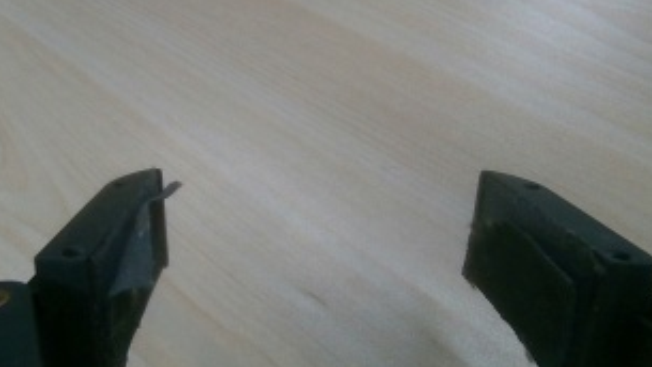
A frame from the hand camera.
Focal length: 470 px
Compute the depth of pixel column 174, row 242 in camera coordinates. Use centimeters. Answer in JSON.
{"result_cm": 14.5}

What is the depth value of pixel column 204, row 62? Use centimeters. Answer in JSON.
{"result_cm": 18.1}

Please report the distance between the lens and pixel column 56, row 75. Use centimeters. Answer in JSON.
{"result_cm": 17.8}

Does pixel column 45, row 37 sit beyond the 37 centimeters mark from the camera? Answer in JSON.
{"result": false}

